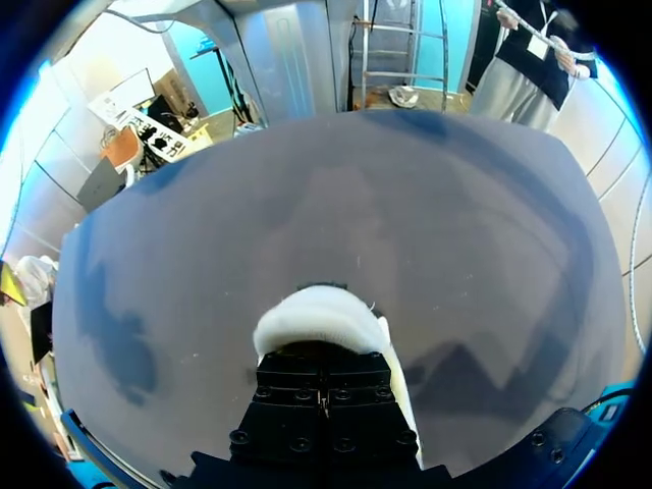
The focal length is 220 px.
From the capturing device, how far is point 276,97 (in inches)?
19.28

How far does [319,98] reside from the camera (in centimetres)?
51.7

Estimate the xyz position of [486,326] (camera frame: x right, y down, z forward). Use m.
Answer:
(0.156, 0.074, 0.155)

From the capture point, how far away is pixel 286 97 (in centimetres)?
48.3

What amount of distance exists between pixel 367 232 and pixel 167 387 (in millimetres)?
281

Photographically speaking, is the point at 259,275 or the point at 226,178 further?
the point at 226,178

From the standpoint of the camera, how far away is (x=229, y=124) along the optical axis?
5.275 feet

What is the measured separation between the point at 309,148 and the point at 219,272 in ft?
0.62

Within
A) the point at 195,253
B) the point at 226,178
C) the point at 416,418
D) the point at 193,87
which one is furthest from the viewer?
the point at 193,87

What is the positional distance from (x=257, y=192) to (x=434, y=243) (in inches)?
7.98

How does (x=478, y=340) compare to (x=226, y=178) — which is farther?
(x=226, y=178)

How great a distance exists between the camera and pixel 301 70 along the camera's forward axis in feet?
1.34

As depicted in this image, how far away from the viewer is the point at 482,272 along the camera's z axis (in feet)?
0.58

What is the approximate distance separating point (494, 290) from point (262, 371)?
0.22 meters

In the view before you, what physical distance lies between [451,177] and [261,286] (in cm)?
25.1

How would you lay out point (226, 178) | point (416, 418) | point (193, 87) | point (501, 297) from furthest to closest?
point (193, 87) > point (226, 178) > point (501, 297) > point (416, 418)

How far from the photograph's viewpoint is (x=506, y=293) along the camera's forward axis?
16.3 centimetres

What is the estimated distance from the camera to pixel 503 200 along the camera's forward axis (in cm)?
20.5

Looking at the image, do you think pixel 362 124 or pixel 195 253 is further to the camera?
pixel 362 124

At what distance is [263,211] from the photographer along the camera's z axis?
0.23 meters

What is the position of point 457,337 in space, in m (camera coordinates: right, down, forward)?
(0.121, 0.080, 0.156)

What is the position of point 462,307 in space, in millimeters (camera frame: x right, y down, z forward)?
(128, 54, 167)

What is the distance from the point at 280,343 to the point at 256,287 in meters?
0.11
